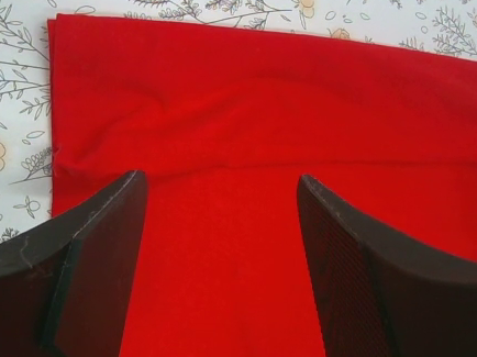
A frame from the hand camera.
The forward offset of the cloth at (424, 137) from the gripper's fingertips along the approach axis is 13.0 centimetres.
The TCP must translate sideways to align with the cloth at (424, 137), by 15.9 centimetres right.
